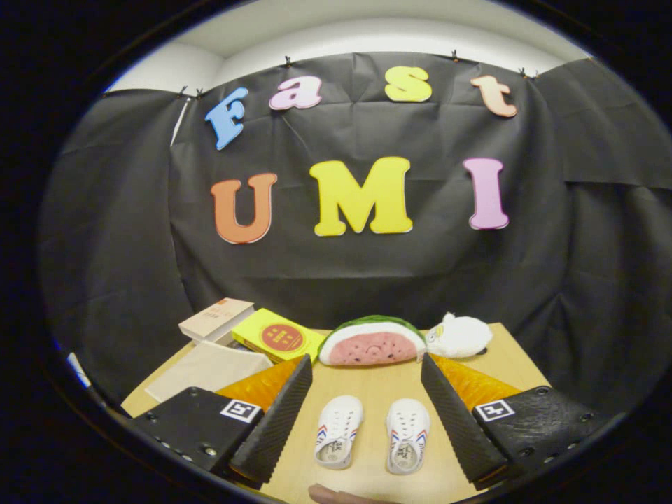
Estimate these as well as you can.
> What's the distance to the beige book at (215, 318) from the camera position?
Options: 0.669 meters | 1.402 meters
0.669 meters
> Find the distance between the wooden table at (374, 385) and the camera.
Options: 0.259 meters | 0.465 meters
0.465 meters
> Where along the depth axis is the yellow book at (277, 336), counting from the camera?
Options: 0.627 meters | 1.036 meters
0.627 meters
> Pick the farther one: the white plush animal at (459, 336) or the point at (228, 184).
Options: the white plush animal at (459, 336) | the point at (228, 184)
the point at (228, 184)
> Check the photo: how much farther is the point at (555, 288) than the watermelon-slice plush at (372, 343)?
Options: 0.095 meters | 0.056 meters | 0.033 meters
0.095 meters
